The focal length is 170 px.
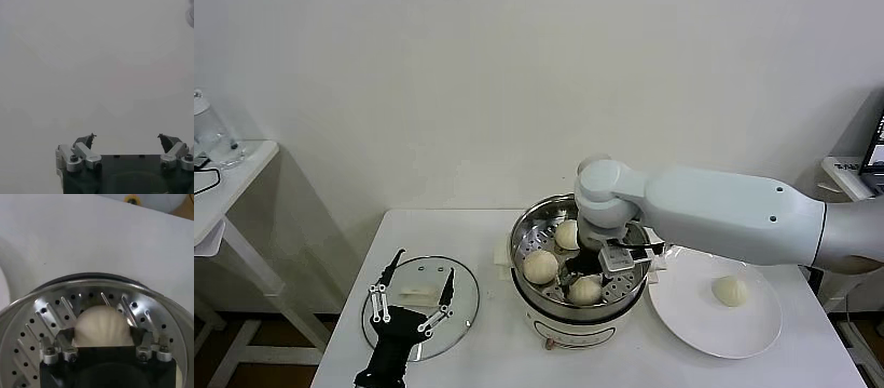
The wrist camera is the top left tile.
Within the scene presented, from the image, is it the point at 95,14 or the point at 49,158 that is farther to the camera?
the point at 95,14

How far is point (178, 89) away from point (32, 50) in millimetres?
569

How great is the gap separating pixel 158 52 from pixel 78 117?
40.5 centimetres

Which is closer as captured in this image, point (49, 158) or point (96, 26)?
point (49, 158)

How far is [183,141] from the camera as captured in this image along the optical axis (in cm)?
60.6

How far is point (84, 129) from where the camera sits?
60.7 centimetres

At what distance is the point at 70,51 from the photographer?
65.7 cm

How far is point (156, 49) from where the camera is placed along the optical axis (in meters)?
0.682

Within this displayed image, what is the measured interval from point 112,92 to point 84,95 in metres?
0.102

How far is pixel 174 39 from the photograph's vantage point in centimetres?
69.7

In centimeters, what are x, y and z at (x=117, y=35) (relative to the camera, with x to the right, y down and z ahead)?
(8.2, -24.5, 68.3)

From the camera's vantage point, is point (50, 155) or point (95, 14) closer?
point (50, 155)

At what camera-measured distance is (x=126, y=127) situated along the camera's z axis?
2.009 ft

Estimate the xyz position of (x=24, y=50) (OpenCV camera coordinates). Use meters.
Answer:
(-0.257, -0.164, 0.650)

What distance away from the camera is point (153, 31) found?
698 millimetres

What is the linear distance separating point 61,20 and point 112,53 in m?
0.232

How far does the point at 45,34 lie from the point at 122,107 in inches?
15.36

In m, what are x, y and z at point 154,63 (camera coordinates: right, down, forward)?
(0.231, -0.131, 0.670)

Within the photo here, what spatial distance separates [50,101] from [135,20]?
465mm

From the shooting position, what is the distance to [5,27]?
66.0 centimetres

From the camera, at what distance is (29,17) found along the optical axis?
671 mm
